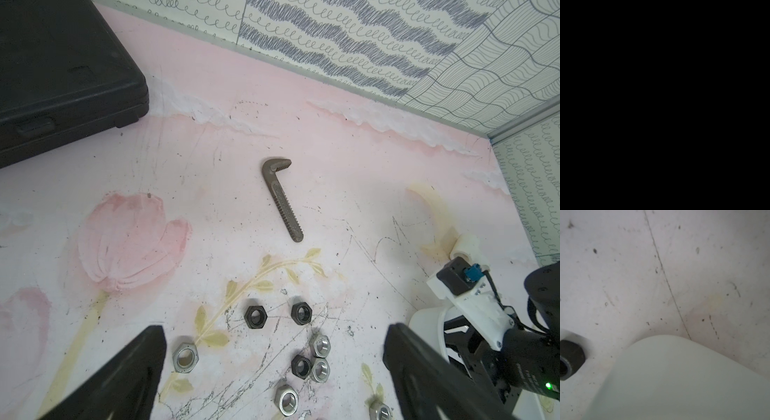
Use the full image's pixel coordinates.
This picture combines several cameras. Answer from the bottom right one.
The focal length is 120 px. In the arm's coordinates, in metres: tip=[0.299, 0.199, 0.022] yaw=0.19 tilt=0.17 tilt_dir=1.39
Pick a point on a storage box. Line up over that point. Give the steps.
Storage box: at (683, 382)
Where the gripper would land: (667, 373)
Gap right in the image: about 0.005 m
Gap up in the image: about 0.028 m, ignoring height (the point only appears below the landing spot because of the viewpoint)
Image right, in the arm's axes = (cos(yaw), sin(yaw)) = (cos(0.19), sin(0.19)) = (0.982, 0.189)
Image up, in the arm's axes = (-sin(yaw), cos(yaw)) = (-0.189, 0.982)
Move = gap right * image right + gap up * image up = 0.005 * (0.982, 0.189) + 0.028 * (-0.189, 0.982) = (0.000, 0.028) m
Goal = tip + move = (0.299, 0.199) + (0.000, 0.028) = (0.299, 0.227) m
Length of the move = sqrt(0.000^2 + 0.028^2) = 0.028 m
Lined up before moving (within 0.02 m)? 0.028 >= 0.02, so no
